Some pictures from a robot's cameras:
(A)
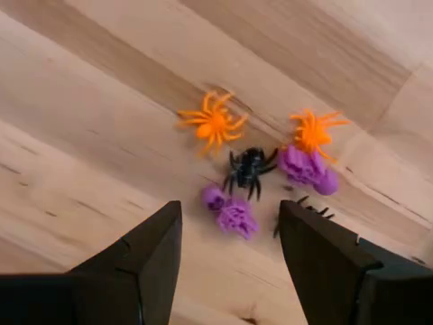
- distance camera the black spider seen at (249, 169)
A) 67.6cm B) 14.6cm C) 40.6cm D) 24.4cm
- B
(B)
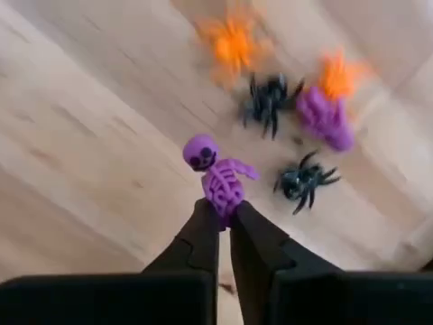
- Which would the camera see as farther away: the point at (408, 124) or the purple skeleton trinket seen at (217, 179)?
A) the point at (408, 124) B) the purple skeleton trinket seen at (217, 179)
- A
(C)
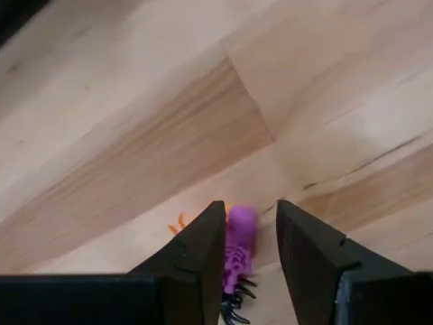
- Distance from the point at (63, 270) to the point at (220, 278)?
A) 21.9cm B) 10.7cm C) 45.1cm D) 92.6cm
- B
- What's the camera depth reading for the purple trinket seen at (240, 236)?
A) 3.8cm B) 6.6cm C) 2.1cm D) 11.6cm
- D
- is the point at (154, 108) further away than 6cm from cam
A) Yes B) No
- A
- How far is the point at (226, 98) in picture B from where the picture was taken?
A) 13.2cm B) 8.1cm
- A
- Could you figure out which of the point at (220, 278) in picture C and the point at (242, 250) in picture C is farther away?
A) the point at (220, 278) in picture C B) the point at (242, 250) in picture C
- B
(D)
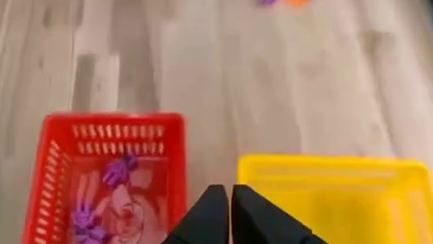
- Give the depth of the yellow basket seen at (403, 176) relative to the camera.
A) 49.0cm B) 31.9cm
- B
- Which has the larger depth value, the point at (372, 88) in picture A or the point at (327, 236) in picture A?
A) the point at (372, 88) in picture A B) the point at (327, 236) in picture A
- A
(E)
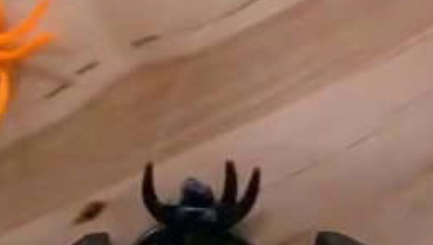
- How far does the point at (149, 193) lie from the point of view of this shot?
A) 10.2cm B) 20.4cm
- A
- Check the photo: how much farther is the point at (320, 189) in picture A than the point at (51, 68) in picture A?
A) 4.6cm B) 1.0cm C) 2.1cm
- C
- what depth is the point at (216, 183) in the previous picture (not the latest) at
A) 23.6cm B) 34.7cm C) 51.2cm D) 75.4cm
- B
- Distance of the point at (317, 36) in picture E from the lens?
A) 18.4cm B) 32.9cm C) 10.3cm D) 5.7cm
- C
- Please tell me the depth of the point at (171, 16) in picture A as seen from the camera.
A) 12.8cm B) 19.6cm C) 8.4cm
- A
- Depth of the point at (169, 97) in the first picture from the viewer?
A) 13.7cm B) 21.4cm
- A
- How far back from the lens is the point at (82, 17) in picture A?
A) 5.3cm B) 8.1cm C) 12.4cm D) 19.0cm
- C
